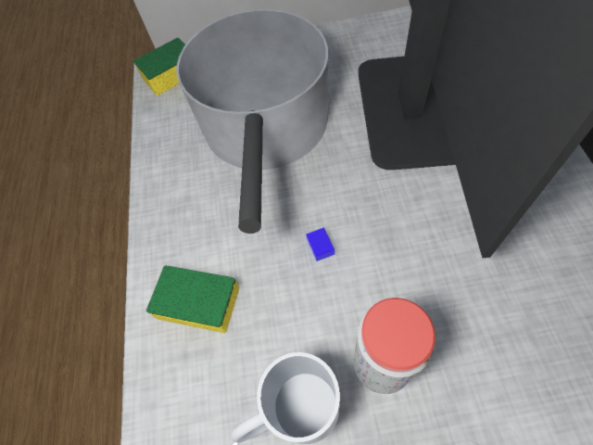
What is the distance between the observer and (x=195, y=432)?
0.426m

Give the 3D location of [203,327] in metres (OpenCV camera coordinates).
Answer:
(-0.107, 0.121, 0.470)

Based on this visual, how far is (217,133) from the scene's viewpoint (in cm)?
53.6

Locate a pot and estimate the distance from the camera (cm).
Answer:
[257, 79], 67.3 cm

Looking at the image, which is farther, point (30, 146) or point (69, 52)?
point (69, 52)

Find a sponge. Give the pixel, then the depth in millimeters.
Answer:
(194,298), 465 millimeters

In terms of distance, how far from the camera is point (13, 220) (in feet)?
5.139

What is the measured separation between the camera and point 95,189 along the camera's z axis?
160.4cm

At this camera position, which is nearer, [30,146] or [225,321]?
[225,321]

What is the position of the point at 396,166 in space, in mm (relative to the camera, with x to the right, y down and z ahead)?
(136, -77, 557)

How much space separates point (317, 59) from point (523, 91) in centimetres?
34.4

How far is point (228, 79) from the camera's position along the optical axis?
656 millimetres

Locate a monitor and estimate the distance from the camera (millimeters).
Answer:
(486, 100), 371 millimeters

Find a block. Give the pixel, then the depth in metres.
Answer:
(320,244), 0.501 metres

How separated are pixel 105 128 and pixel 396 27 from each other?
1.454m

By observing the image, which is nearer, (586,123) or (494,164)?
(586,123)

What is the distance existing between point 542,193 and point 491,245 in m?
0.205

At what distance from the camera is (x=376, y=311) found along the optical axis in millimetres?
334

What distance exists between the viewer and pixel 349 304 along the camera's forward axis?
478 mm

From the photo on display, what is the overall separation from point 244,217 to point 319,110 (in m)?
0.237

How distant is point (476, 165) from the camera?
406mm
